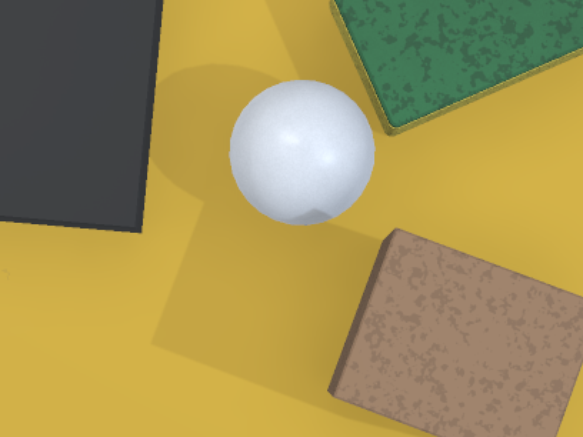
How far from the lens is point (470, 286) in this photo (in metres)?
0.58

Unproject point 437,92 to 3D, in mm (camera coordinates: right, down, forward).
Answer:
(57, -49, 629)

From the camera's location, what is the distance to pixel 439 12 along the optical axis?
2.070ft

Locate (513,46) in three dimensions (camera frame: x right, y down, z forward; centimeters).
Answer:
(8.6, -6.7, 63.0)

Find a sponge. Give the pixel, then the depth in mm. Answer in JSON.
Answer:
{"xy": [469, 13], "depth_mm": 631}

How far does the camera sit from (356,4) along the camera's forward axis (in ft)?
2.07

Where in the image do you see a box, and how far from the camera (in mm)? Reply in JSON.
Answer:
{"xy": [465, 350], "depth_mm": 579}

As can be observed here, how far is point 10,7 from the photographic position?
0.64 metres

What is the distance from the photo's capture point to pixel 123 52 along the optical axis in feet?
2.10

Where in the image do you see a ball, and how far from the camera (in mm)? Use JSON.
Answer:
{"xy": [302, 152], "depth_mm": 604}

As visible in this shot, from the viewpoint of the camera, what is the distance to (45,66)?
2.094 ft

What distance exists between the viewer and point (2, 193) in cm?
63.4

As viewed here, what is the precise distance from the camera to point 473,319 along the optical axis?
580mm
